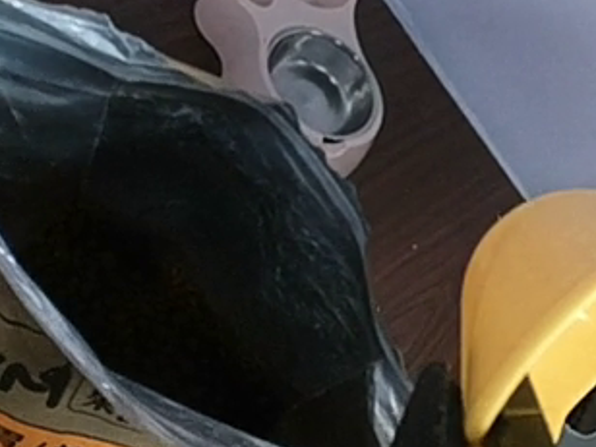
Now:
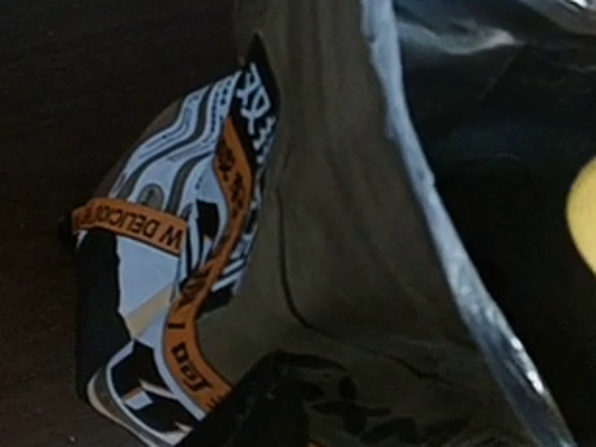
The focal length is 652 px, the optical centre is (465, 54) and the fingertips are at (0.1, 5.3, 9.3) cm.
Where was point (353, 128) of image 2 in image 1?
out of view
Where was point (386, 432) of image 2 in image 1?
[9, 379]
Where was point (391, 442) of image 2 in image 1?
[18, 389]
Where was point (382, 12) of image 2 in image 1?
out of view
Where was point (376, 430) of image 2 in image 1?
[3, 378]
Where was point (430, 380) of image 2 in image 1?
[19, 327]
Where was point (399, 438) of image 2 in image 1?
[21, 385]
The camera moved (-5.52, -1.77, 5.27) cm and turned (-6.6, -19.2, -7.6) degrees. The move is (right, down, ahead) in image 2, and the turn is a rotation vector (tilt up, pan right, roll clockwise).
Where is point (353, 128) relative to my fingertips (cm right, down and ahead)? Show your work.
Match in image 1: out of view, so can't triangulate
Depth ≈ 8.0 cm
Right of the camera = (x − centre x) × depth / focal length = (353 − 465) × 8.0 / 652 = -1.4 cm
Down from the camera = (y − centre y) × depth / focal length = (128 − 54) × 8.0 / 652 = 0.9 cm
Offset = (right, down, depth) − fingertips = (-1.4, 0.9, 8.0) − (0.1, 5.3, 9.3) = (-1.5, -4.4, -1.3) cm
Would closing now pinch that exact spot? no
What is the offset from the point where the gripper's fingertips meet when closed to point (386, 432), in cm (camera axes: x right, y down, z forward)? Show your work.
Match in image 1: (9, 379)
Lens distortion: too large to triangulate
Depth ≈ 9.7 cm
Right of the camera ≈ -1.3 cm
Down from the camera ≈ 6.4 cm
Offset = (right, down, depth) − fingertips = (-1.3, 6.4, 9.7) − (0.1, 5.3, 9.3) = (-1.4, 1.1, 0.4) cm
Would closing now pinch that exact spot? maybe
